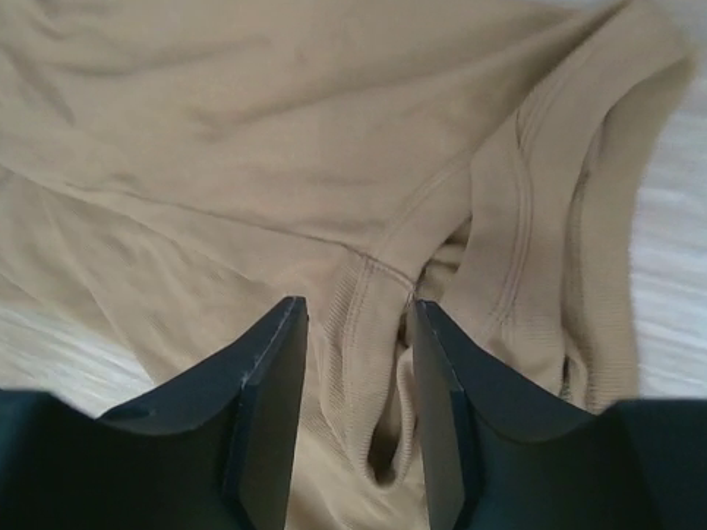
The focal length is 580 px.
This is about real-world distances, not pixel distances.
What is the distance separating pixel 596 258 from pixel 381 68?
0.118 m

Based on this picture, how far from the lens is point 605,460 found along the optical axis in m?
0.035

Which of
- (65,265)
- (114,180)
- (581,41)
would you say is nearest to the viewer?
(581,41)

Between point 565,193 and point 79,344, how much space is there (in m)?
0.318

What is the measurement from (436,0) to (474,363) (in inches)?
6.90

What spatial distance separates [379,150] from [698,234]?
0.426 ft

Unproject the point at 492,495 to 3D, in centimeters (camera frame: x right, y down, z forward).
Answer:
(1.3, 2.1, 5.4)

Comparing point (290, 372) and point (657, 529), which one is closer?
point (657, 529)

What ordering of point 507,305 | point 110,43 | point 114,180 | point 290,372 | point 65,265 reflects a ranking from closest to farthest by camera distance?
point 290,372 → point 507,305 → point 110,43 → point 114,180 → point 65,265

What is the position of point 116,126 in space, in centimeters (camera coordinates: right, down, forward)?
(-13.0, -7.6, 31.2)

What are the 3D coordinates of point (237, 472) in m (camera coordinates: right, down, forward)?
(-0.014, 0.025, 0.071)

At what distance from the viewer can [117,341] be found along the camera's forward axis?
1.197 feet

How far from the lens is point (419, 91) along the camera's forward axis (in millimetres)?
235

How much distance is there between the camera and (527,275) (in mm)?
231

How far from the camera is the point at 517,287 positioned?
0.231 meters

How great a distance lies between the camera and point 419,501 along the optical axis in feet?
0.946

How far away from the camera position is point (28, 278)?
0.370 metres

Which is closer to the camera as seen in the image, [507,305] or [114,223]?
[507,305]

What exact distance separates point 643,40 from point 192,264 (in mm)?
239

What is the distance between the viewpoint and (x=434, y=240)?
0.249m

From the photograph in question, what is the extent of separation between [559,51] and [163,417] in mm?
198

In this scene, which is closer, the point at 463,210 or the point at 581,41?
the point at 581,41

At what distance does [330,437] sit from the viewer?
0.305m
